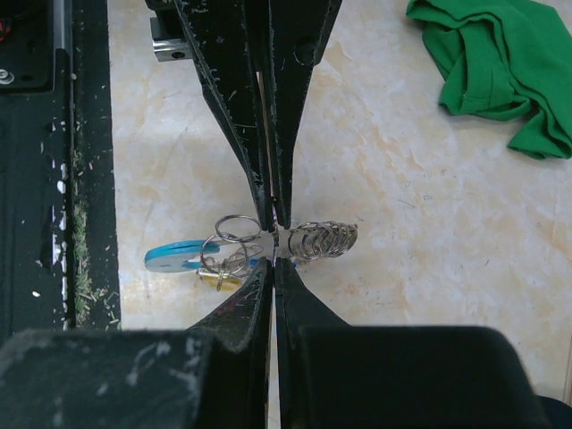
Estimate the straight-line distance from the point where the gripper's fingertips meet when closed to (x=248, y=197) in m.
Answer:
0.197

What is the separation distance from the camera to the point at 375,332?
0.112 ft

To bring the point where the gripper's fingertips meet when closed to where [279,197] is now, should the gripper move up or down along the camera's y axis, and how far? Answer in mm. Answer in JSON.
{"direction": "up", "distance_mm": 28}

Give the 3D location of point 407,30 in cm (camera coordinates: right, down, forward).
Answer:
(14.7, -22.7, 42.2)

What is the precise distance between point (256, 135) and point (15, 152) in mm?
297

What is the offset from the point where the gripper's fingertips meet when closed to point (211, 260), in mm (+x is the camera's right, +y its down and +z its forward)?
(-38, 4, 45)

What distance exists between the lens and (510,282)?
1.183 ft

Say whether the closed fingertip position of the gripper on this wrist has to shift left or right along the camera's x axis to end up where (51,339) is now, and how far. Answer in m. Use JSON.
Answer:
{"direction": "left", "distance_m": 0.019}

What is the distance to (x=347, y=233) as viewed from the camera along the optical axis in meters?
0.185

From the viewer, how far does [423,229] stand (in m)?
0.360

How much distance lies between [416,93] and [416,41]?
7.3 centimetres

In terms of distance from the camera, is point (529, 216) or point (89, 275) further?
point (529, 216)

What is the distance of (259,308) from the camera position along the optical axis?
0.090 meters

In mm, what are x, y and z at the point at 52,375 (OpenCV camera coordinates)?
(-21, 14, 31)

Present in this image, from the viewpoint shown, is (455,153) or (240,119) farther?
(455,153)

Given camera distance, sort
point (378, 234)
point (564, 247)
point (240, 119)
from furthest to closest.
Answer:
point (564, 247) → point (378, 234) → point (240, 119)

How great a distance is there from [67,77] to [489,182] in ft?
1.501

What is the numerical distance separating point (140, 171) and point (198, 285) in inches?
4.80

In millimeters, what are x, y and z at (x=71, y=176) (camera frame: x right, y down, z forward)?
(-201, -38, 325)

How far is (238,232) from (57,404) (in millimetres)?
302

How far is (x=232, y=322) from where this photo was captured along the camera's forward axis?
0.264 feet

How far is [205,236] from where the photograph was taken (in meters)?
0.324

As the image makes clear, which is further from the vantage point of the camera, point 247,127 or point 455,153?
point 455,153

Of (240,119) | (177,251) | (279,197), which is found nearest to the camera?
(240,119)

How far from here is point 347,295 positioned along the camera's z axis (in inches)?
13.03

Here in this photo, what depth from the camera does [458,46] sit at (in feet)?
1.259

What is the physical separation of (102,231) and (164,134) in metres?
0.109
